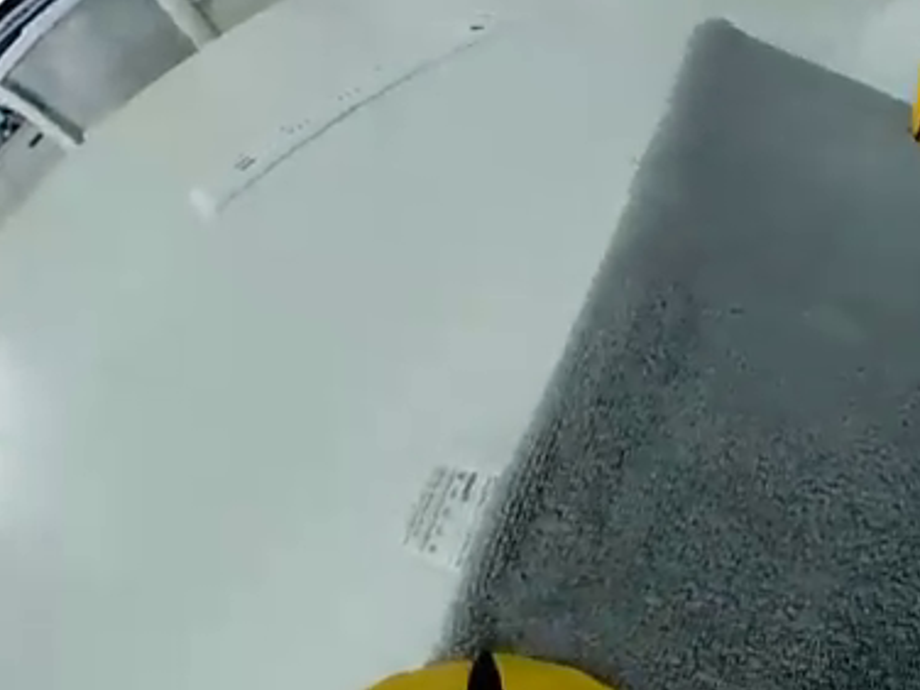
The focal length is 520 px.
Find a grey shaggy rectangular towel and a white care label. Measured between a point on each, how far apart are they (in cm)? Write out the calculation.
Grey shaggy rectangular towel: pixel (820, 466), depth: about 12.0 cm
White care label: pixel (439, 512), depth: about 14.9 cm
Difference across the image: about 10.5 cm
Depth difference = 14.9 - 12.0 = 2.9 cm
Total distance = sqrt(difference across the image^2 + depth difference^2) = sqrt(10.5^2 + 2.9^2) = 10.9 cm
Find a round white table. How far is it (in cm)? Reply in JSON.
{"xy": [182, 466], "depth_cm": 17.6}
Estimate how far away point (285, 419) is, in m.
0.17
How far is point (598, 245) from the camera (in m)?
0.18
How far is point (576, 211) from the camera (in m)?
0.20
